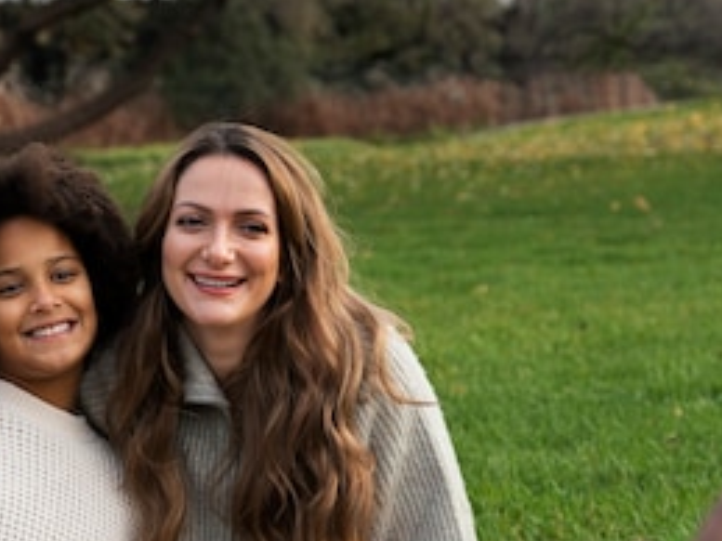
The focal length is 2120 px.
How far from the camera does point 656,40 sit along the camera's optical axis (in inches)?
1701

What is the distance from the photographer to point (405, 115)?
34.2 metres

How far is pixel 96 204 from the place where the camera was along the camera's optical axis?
165 inches

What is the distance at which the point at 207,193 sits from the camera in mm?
4147

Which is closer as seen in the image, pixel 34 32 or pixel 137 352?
pixel 137 352

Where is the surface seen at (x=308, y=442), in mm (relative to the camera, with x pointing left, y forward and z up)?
(102, 4045, -328)

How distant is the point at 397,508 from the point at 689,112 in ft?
77.9

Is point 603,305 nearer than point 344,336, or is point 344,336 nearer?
point 344,336

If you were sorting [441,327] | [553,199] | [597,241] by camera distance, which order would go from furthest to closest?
[553,199] > [597,241] > [441,327]

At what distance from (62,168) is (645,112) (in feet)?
82.8

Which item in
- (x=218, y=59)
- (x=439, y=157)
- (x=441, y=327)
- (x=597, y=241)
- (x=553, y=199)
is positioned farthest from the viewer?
(x=218, y=59)

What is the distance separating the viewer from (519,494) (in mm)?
6777

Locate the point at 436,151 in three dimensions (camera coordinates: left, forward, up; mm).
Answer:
(-883, 24908, 1385)

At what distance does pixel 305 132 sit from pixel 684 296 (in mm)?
22259

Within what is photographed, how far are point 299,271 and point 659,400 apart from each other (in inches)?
171

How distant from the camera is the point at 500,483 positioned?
695cm

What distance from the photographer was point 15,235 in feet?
13.6

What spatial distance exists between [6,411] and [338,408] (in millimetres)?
643

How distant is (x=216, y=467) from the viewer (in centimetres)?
416

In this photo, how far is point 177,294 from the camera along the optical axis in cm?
413

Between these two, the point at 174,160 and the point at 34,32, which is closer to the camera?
the point at 174,160

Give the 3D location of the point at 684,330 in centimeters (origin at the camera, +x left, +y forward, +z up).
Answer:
(-154, 1004, -28)

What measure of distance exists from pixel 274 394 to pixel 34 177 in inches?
25.1
